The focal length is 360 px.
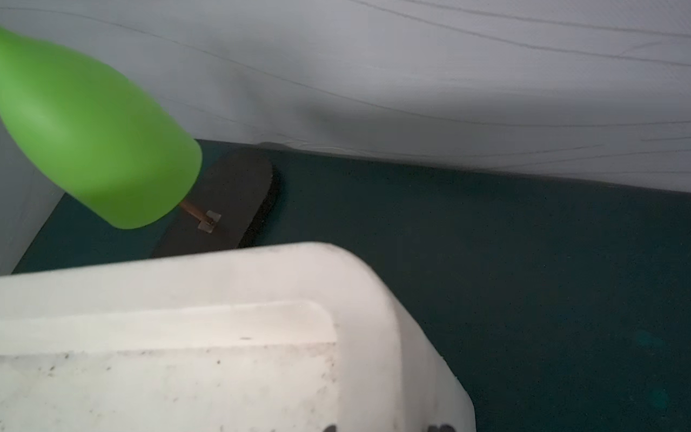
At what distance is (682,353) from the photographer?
10.56 inches

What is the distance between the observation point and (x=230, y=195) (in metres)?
0.50

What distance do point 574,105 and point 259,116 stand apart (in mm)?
387

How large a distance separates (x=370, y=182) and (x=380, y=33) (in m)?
0.17

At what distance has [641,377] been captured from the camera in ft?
0.89

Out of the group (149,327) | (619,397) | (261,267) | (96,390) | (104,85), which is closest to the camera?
(261,267)

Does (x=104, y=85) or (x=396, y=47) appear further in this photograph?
(x=396, y=47)

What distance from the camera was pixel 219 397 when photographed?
0.14m

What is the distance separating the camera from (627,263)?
1.035 feet

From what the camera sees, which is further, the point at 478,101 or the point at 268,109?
the point at 268,109

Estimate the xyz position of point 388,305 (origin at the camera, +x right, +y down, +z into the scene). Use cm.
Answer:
(1.2, 2.2, 9.5)

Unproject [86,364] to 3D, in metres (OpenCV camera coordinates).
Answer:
(-0.120, 0.065, 0.176)

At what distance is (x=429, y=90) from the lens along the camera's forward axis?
1.191ft

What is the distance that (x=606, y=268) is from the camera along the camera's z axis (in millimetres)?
320

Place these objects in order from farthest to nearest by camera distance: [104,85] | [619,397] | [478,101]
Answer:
[478,101], [619,397], [104,85]

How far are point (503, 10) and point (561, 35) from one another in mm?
47

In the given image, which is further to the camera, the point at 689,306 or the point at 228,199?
the point at 228,199

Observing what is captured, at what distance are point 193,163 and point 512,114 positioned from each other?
28.6cm

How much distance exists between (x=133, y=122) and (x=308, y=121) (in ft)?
0.86

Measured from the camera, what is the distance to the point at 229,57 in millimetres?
452

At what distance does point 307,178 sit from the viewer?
0.50 m

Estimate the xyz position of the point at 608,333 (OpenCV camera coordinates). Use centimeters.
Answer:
(22.9, 9.5, 29.3)

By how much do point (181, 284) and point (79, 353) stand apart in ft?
0.32
